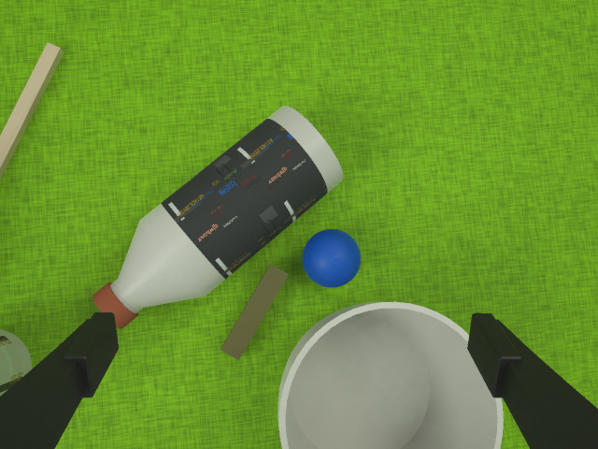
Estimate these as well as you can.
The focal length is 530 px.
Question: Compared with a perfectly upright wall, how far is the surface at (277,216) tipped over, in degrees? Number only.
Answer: 40

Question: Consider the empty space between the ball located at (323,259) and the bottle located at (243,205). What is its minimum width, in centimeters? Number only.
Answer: 1.7

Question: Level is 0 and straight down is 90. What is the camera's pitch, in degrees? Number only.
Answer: 81

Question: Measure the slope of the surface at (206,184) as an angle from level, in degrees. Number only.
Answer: 37

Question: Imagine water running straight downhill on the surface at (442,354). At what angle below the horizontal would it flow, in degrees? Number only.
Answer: 82

